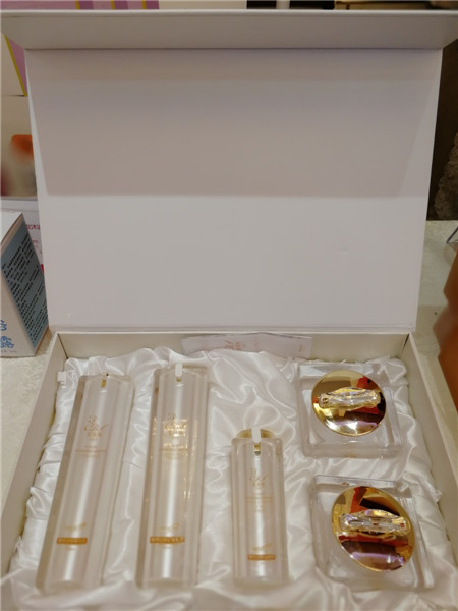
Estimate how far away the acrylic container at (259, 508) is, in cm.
35.6
